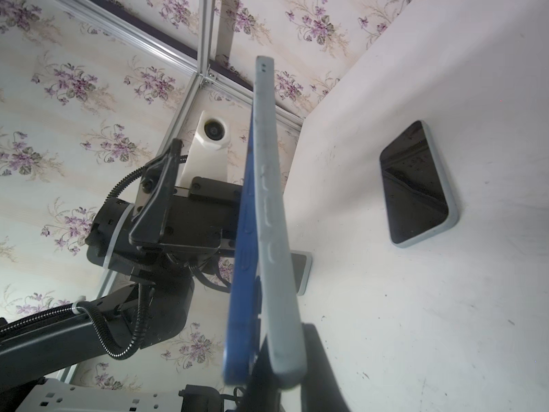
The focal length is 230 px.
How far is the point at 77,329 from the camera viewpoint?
0.917ft

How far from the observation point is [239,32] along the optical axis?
27.15 inches

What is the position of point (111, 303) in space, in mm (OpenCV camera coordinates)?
(-196, 110, 293)

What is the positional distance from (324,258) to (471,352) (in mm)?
247

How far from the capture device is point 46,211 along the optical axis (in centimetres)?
63.3

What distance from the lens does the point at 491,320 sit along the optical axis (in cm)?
16.2

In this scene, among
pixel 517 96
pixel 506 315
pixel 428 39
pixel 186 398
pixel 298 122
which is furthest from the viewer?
pixel 298 122

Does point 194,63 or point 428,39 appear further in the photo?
point 194,63

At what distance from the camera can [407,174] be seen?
0.27 meters

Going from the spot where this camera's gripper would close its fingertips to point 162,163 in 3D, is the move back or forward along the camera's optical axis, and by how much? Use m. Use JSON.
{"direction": "forward", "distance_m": 0.093}

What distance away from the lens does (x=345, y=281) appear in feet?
1.09

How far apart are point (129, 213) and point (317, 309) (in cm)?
29.6

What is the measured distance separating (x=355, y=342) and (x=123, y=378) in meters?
0.66

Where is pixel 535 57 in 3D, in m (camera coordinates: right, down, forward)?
(0.231, -0.123, 0.188)

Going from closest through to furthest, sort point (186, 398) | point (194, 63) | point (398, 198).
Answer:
point (398, 198), point (186, 398), point (194, 63)

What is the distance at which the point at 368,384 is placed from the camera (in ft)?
0.79

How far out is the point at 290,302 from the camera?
2.74 inches

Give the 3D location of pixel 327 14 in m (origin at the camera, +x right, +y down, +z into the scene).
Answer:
(0.126, -0.423, 0.534)

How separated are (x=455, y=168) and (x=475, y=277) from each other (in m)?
0.10

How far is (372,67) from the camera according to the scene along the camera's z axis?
0.48 metres

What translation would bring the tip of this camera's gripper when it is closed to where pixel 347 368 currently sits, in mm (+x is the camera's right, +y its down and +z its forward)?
(84, 134, 182)

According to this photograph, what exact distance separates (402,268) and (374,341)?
3.22 inches

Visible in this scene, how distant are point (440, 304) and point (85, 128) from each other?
0.89 metres

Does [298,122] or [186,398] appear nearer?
[186,398]

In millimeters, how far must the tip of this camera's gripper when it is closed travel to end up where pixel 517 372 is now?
169

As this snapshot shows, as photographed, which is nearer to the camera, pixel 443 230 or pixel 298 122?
pixel 443 230

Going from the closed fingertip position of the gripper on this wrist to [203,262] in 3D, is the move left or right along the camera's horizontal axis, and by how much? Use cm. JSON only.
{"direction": "left", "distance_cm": 8.0}
